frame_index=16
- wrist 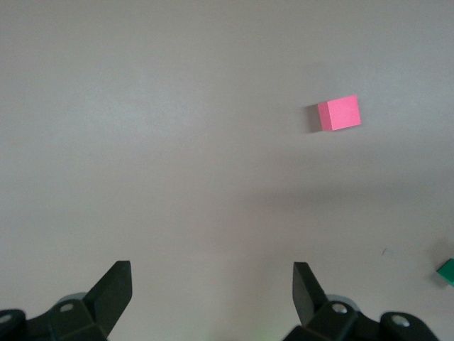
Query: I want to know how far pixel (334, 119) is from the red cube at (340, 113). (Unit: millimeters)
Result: 15
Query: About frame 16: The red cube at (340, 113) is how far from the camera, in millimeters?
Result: 543
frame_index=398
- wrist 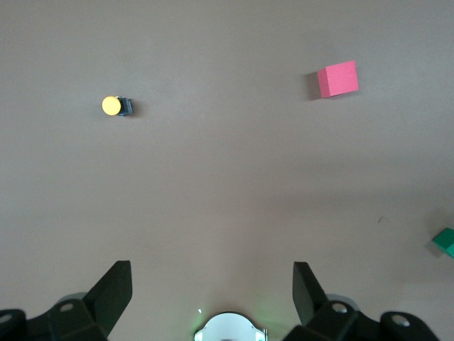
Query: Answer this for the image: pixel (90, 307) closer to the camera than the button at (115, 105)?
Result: yes
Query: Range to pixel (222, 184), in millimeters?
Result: 668
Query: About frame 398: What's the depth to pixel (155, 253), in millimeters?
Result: 709
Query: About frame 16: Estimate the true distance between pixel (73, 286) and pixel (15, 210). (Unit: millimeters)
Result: 227
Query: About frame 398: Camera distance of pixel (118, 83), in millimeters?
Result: 631
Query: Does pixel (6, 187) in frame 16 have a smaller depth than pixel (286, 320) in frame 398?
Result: yes
